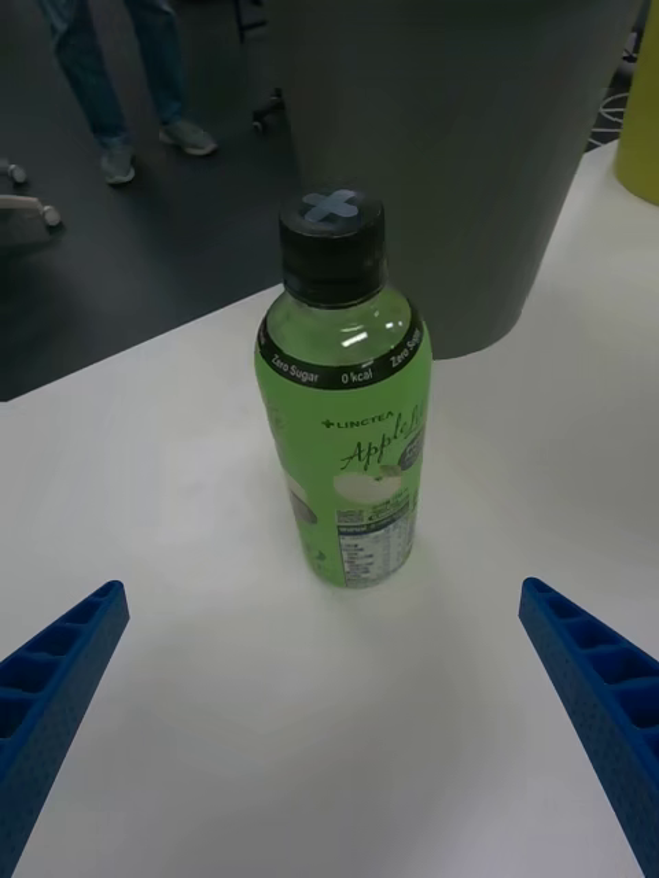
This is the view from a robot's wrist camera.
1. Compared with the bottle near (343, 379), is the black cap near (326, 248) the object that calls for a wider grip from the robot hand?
no
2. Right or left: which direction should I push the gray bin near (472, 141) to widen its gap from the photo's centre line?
right
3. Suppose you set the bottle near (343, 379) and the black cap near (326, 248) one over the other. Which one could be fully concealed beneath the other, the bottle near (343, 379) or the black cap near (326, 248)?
the black cap
